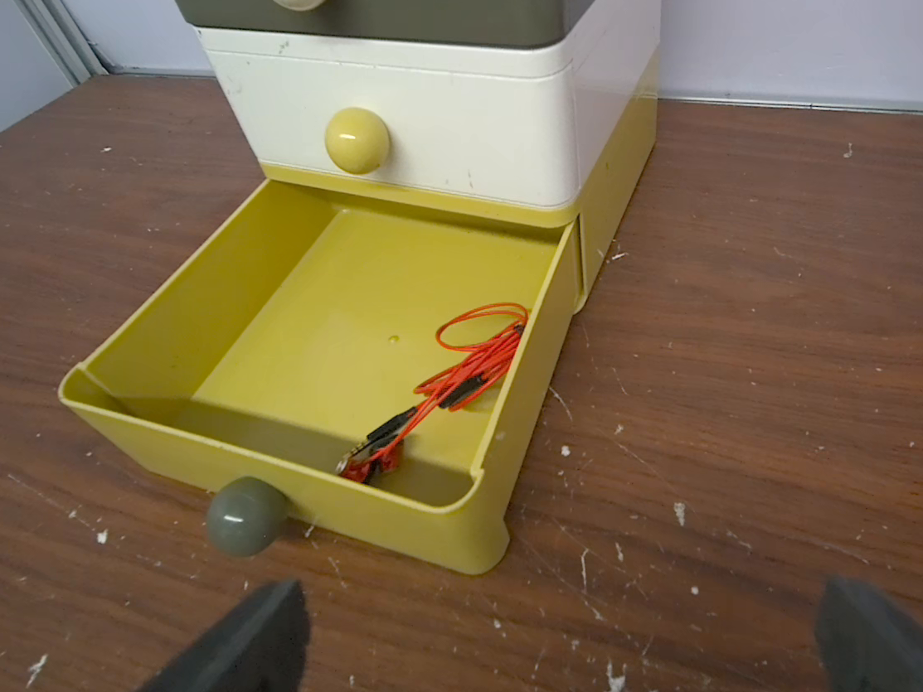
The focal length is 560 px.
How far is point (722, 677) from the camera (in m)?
0.203
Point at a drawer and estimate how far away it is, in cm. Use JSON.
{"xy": [279, 348], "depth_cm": 32.7}
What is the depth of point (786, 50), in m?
0.453
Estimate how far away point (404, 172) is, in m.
0.284
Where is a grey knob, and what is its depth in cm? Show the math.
Pixel: (245, 517)
Endpoints: (212, 501), (278, 534)
Size in the image = √((278 - 212)² + (534 - 501)²) = 74 px
Actual size ≈ 2.9 cm
Distance = focal length · actual size / size in the image = 560 · 2.9 / 74 = 21.9 cm
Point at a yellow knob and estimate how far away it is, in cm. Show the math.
Pixel: (357, 131)
Endpoints: (325, 141), (389, 141)
Size in the image = 389 - 325 = 64 px
Actual size ≈ 2.9 cm
Distance = focal length · actual size / size in the image = 560 · 2.9 / 64 = 25.4 cm
